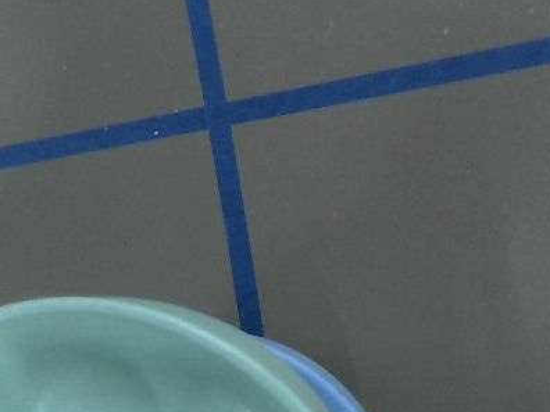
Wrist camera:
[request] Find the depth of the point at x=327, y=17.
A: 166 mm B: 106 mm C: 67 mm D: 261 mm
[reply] D
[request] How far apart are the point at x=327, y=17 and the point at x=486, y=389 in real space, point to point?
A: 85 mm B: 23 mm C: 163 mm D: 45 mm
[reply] C
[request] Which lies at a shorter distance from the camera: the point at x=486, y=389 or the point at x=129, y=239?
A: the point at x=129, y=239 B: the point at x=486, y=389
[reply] B
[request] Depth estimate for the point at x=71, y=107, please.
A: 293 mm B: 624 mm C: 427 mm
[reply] A
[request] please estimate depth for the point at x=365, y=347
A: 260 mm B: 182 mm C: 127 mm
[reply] A
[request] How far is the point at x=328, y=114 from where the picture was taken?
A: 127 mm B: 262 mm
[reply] B
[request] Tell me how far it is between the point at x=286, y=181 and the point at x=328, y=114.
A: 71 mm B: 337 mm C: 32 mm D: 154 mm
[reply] C
